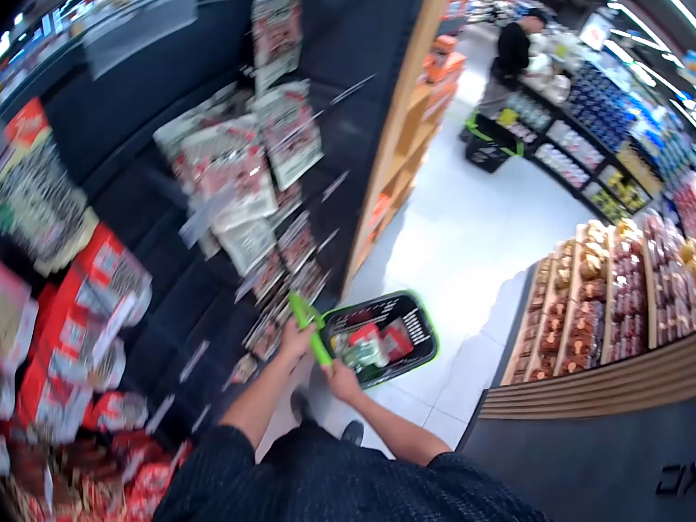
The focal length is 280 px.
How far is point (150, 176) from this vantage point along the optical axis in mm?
521

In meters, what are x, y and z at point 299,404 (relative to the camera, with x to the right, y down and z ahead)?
(-0.272, 0.772, 1.383)

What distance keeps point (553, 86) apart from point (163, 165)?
129.49 inches

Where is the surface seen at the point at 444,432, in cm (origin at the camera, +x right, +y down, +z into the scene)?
(55.4, 101.8, 138.6)

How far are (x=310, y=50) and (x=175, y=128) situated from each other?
35.2cm

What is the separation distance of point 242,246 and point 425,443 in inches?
28.41

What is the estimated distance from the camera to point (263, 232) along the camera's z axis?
87.0 cm

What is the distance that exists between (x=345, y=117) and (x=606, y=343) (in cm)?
130.1

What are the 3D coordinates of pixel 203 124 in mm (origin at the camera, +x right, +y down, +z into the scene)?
(-338, -314, 540)

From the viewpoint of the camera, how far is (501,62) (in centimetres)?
187.9

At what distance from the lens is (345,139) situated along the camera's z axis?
684mm

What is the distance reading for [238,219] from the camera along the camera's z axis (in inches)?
24.67

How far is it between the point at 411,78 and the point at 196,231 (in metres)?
0.491

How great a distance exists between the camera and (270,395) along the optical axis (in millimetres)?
483

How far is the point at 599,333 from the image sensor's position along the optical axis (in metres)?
0.918

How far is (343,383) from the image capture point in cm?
58.5

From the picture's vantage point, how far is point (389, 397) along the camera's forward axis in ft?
4.902
